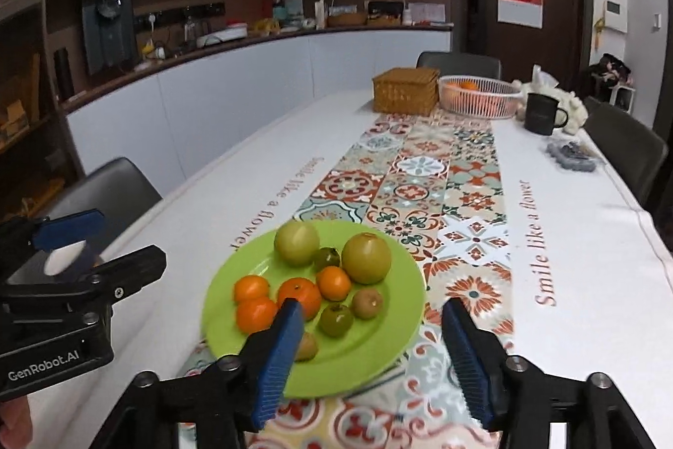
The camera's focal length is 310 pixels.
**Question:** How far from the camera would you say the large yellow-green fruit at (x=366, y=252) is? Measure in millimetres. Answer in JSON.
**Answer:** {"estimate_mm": 285}

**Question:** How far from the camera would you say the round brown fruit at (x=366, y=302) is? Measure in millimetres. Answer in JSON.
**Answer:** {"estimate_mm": 263}

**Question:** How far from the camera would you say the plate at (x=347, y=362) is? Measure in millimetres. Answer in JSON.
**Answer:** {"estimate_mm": 227}

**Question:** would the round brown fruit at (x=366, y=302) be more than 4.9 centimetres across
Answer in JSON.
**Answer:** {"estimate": false}

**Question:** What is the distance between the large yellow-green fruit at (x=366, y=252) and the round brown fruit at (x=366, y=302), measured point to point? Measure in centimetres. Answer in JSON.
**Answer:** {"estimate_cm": 4.7}

